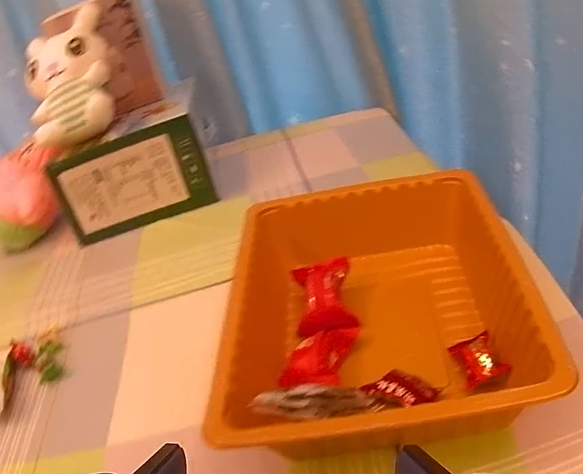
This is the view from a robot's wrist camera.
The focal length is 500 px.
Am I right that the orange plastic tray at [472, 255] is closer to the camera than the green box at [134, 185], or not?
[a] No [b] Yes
b
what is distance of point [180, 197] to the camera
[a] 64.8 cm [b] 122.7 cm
a
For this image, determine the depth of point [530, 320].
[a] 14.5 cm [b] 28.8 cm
b
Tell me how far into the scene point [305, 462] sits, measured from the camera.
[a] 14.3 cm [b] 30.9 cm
b
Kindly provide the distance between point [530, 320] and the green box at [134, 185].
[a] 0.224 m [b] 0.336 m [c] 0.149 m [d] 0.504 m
d
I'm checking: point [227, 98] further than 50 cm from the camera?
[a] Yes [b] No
a
